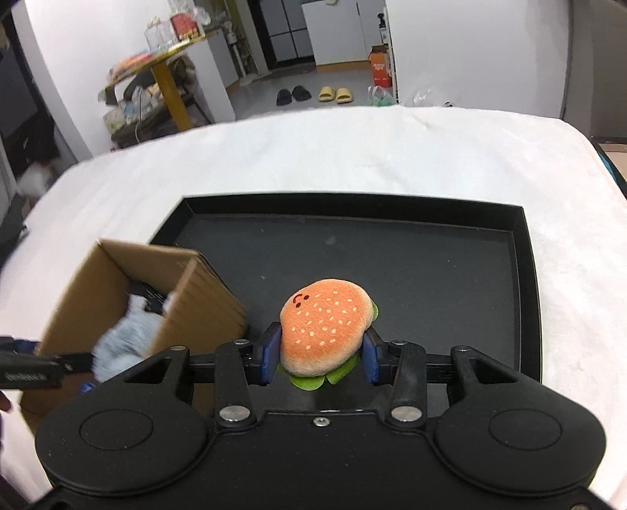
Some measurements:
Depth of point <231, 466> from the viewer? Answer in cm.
approximately 4.1 cm
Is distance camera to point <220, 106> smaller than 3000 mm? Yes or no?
yes
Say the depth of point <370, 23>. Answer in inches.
approximately 70.7 in
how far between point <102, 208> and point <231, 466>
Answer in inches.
approximately 27.8 in
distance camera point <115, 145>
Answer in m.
approximately 1.298 m
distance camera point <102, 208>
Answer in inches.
approximately 20.7 in
